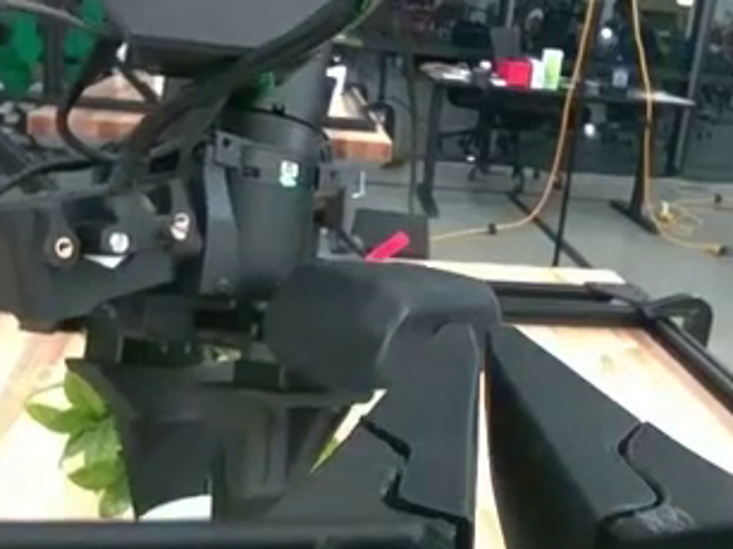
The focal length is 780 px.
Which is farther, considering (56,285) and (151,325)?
(151,325)

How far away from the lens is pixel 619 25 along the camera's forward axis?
455.1 cm

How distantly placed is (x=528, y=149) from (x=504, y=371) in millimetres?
4619

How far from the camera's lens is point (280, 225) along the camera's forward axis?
258mm

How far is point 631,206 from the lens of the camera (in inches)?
181.29

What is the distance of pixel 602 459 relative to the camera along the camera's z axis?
2.66 inches

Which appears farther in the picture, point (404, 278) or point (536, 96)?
point (536, 96)

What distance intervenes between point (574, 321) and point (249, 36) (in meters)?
0.650

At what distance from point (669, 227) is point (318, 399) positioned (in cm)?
453.8

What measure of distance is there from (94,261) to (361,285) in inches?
2.85

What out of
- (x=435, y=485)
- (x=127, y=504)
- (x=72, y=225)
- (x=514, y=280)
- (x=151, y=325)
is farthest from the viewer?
(x=514, y=280)

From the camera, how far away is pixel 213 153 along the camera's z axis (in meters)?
0.242

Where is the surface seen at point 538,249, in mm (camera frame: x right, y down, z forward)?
(812, -119, 3593)

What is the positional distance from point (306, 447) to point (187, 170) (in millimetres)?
97

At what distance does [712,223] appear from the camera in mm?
4516

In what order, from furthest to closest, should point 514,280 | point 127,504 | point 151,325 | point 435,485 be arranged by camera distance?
1. point 514,280
2. point 127,504
3. point 151,325
4. point 435,485

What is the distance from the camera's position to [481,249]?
3.494 m

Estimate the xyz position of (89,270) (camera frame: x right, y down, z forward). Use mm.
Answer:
(-74, -1, 215)

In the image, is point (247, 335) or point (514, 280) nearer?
point (247, 335)

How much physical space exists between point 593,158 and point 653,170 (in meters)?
0.481

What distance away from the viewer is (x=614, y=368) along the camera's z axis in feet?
2.262

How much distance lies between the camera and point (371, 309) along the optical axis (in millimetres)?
202

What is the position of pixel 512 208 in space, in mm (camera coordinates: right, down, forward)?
(826, -372, 4307)
